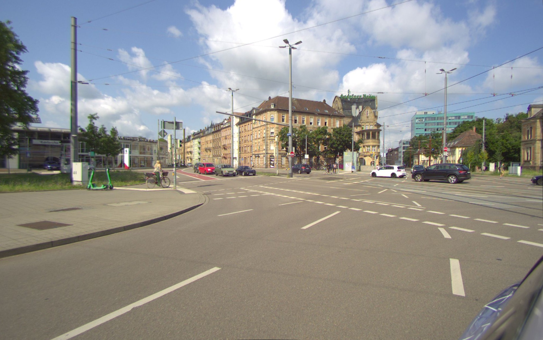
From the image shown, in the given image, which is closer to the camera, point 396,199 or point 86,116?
point 396,199

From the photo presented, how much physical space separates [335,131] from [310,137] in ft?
33.7

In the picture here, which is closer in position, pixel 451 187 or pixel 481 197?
pixel 481 197

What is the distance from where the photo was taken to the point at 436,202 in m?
11.3

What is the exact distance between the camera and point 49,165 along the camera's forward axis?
50479mm

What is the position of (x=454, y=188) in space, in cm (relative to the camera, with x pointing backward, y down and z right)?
(-1790, 134, 1189)

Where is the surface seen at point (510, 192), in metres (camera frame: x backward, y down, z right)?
(-15.82, 1.37, 13.69)

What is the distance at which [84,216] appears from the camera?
7.95 meters

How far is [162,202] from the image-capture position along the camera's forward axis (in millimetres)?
11579

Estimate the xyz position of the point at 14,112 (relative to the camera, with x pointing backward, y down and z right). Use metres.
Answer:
(-31.23, -5.79, -28.20)

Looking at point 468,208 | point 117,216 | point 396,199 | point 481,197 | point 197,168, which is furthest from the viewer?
point 197,168

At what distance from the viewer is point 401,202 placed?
11.0 m

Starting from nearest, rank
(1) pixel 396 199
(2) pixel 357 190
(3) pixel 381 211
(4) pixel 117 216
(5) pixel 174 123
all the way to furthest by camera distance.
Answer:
1. (4) pixel 117 216
2. (3) pixel 381 211
3. (1) pixel 396 199
4. (2) pixel 357 190
5. (5) pixel 174 123

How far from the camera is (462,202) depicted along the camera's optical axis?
37.5 feet

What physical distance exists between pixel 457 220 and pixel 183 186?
17018mm

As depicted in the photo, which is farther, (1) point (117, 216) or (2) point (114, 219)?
(1) point (117, 216)

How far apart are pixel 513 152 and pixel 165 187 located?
82.5 meters

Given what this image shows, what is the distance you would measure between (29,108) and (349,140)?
6648 centimetres

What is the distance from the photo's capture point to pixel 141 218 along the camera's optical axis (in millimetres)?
7707

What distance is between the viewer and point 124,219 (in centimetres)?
747

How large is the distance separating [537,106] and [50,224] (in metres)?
79.3

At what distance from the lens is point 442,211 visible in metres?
9.08

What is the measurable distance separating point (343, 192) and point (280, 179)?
11.5 meters
